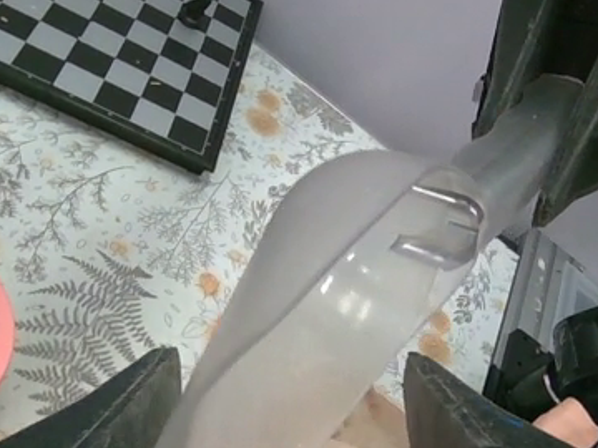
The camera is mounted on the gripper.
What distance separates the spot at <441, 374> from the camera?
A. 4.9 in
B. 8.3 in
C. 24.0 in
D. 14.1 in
A
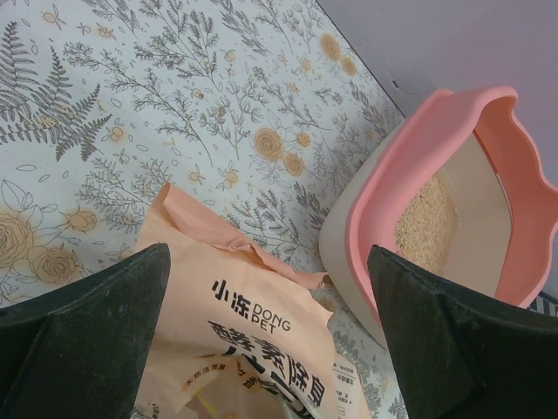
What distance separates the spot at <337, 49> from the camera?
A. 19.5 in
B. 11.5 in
A
